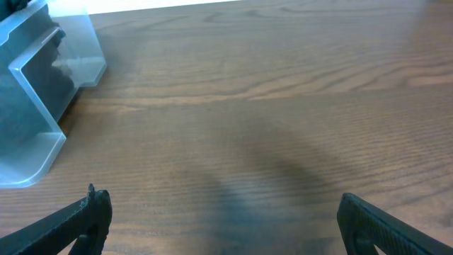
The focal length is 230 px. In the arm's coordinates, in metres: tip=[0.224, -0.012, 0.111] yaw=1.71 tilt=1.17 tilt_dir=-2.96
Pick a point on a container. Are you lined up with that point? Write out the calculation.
Container: at (52, 61)
Where the gripper would land if lowered vertically: below the image
Gap right in the image ≈ -0.223 m
Gap up in the image ≈ 0.216 m
Image right, in the arm's axes = (cos(yaw), sin(yaw)) = (cos(1.71), sin(1.71)) = (-0.139, 0.990)
Image up, in the arm's axes = (-sin(yaw), cos(yaw)) = (-0.990, -0.139)
Move = gap right × image right + gap up × image up = -0.223 × (-0.139, 0.990) + 0.216 × (-0.990, -0.139) = (-0.183, -0.251) m
New position = tip + move = (0.224, -0.012) + (-0.183, -0.251) = (0.041, -0.263) m
Length of the move = √((-0.183)² + (-0.251)²) = 0.311 m
Lined up (within 0.02 m)? 0.311 ≥ 0.02, so no
